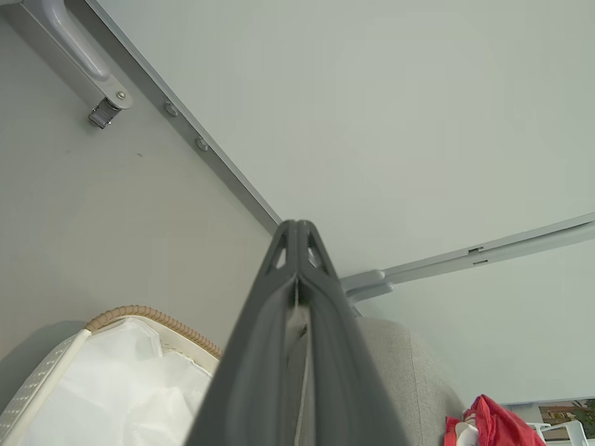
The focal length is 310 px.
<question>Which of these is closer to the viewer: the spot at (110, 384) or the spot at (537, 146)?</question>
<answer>The spot at (110, 384)</answer>
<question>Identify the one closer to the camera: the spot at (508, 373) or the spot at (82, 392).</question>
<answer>The spot at (82, 392)</answer>
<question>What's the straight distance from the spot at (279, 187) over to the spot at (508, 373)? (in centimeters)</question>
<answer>Roughly 114.0 centimetres</answer>
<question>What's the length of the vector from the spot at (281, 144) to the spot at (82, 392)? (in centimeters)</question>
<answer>Roughly 52.6 centimetres</answer>
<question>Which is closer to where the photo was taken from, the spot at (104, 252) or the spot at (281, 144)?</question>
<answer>The spot at (104, 252)</answer>
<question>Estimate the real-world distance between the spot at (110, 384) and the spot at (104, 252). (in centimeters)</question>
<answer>Roughly 19.9 centimetres</answer>
